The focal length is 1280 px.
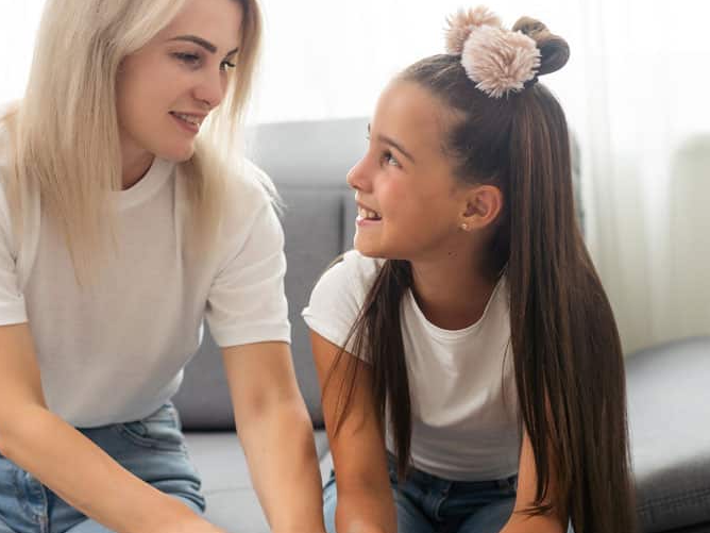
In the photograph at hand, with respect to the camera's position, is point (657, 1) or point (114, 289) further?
point (657, 1)

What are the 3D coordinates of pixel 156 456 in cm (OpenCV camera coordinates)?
(-24, 23, 152)

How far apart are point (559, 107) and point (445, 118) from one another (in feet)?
0.42

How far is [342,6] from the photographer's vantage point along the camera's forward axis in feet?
7.85

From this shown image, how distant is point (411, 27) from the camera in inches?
93.0

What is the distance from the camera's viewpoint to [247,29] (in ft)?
4.83

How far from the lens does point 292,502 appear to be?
1374 millimetres

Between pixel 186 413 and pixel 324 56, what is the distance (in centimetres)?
76

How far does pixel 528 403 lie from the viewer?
138cm

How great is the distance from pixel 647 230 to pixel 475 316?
95cm

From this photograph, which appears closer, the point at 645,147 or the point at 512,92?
the point at 512,92

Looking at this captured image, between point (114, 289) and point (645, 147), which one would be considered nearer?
point (114, 289)

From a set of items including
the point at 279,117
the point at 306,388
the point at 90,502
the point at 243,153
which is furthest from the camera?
the point at 279,117

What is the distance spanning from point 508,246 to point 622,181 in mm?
938

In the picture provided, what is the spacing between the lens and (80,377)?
147 centimetres

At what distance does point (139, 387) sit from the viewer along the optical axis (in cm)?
150

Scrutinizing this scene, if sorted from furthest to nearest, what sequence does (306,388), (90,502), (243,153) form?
(306,388)
(243,153)
(90,502)

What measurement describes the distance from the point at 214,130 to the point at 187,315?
0.22 metres

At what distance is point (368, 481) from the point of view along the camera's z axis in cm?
142

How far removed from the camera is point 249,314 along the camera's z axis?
152 centimetres

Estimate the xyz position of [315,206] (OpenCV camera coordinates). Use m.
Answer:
(-0.07, -0.10, 2.13)

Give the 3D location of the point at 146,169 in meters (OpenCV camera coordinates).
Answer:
(-0.25, -0.12, 1.52)

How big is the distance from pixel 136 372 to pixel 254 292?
0.17 metres
